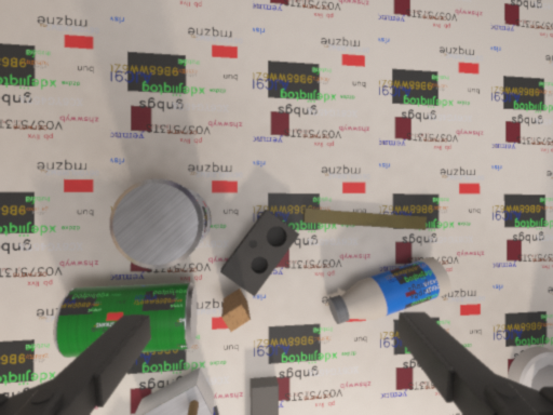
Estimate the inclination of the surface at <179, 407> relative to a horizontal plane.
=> 0 deg.
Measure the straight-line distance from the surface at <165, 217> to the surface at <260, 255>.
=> 13 cm.
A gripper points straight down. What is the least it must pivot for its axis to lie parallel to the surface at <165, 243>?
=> 90 deg.
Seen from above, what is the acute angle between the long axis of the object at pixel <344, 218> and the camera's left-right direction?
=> 4 deg.
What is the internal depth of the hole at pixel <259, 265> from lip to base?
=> 2 cm.
